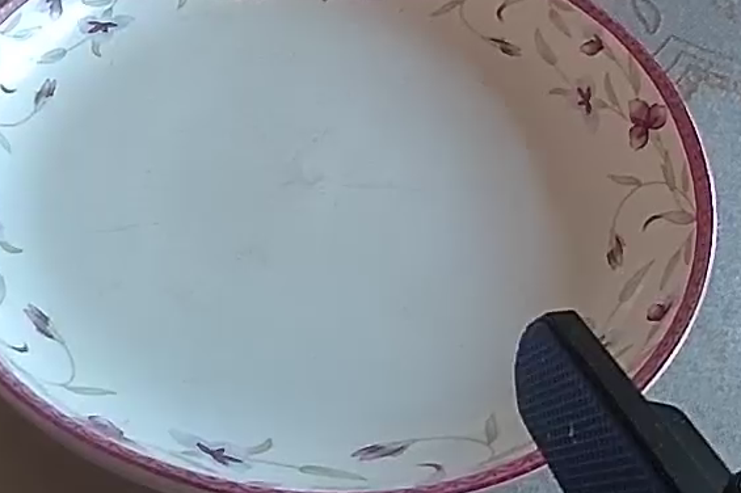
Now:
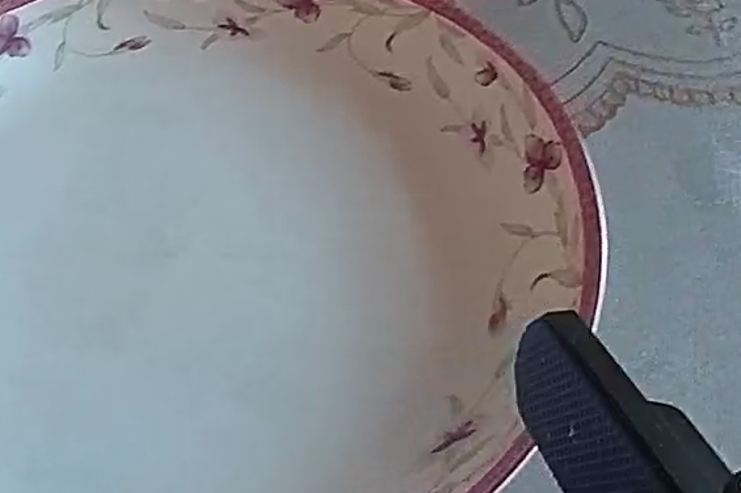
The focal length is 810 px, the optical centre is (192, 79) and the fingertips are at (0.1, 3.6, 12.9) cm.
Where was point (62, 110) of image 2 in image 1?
[190, 44]
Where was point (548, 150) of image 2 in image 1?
[652, 113]
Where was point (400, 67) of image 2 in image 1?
[510, 35]
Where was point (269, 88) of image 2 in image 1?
[390, 42]
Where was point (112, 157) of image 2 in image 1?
[242, 91]
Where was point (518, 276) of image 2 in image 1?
[630, 218]
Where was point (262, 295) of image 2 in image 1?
[398, 223]
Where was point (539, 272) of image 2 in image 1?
[650, 214]
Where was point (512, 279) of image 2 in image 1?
[624, 221]
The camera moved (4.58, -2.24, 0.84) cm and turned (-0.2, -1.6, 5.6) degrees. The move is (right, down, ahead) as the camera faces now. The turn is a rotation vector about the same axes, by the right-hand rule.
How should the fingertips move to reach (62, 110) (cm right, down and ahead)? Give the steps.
Same point in image 1: (190, 44)
Lens distortion: small
Without the rotation = (190, 44) rotated by (0.2, 1.6, -5.6) degrees = (209, 40)
Disparity in x = 209 - 62 = 147 px
Pixels from centre = 209 - 192 = 17 px
Depth = (focal length · move right - pixels from centre · move ahead) / disparity = (810 · 4.58 - 17 · 0.84) / 147 = (3709.8 - 14.28) / 147 = 3695.52 / 147 = 25.1 cm
Right of the camera = (x - centre x) · depth / focal length = (62 - 192) · 25.1 / 810 = -4.0 cm
Down from the camera = (y - centre y) · depth / focal length = (110 - 79) · 25.1 / 810 = 1.0 cm
From the fingertips = (right, down, depth) - fingertips = (-4.0, 1.0, 25.1) - (0.1, 3.6, 12.9) = (-4.1, -2.6, 12.2) cm
Between the fingers? no
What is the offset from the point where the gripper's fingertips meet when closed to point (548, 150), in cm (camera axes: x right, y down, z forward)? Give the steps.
Same point in image 1: (652, 113)
Lens distortion: too large to triangulate
Depth by eye ≈ 18.9 cm
Right of the camera ≈ 8.9 cm
Down from the camera ≈ 1.8 cm
From the fingertips = (right, down, depth) - fingertips = (8.9, 1.8, 18.9) - (0.1, 3.6, 12.9) = (8.8, -1.8, 6.0) cm
Between the fingers? no
